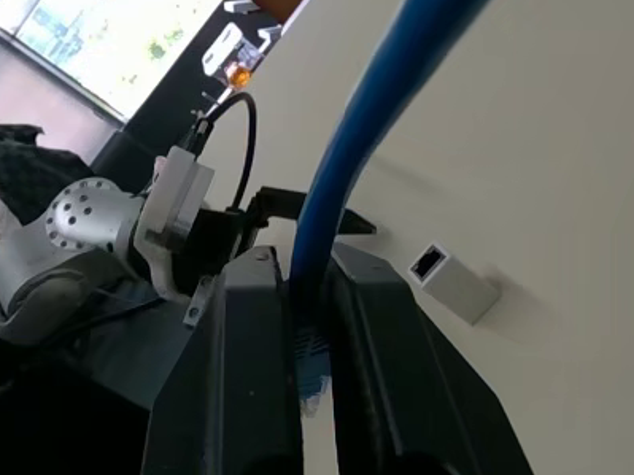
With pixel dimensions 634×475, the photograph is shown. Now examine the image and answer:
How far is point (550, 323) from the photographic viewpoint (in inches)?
10.47

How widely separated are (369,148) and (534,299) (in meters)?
0.229

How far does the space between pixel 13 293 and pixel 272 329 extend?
0.349 m

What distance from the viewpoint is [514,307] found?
28.3 centimetres

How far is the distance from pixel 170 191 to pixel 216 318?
278 mm

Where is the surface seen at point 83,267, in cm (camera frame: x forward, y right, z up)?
(38.0, -14.6, -1.9)

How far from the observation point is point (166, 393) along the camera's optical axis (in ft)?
0.219

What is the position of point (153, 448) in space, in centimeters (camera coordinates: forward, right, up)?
(6.2, -1.6, -2.1)

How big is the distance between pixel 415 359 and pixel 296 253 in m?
0.023

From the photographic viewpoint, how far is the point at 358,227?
15.56 inches

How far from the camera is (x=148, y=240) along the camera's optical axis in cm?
34.1

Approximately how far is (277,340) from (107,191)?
0.344 m

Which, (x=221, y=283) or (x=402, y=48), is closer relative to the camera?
(x=402, y=48)

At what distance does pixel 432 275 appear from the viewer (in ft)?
0.922

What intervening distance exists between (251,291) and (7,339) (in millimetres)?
373

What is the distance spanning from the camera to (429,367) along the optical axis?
0.070 meters

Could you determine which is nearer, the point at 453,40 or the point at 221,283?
the point at 453,40

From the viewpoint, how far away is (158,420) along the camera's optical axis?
64mm

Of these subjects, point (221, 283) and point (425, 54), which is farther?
point (221, 283)

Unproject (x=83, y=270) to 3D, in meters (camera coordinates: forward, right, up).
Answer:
(0.381, -0.147, -0.021)

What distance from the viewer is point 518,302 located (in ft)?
0.927
